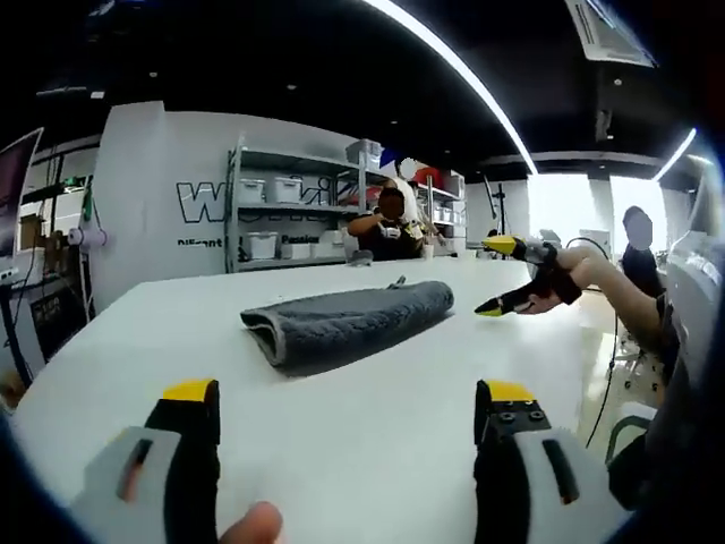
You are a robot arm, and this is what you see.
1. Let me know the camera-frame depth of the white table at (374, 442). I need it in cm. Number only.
13.8
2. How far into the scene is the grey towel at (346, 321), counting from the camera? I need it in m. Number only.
0.280
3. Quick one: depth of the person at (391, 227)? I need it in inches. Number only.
71.7
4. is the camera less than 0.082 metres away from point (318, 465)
No
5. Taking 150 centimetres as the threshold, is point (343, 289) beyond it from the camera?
No
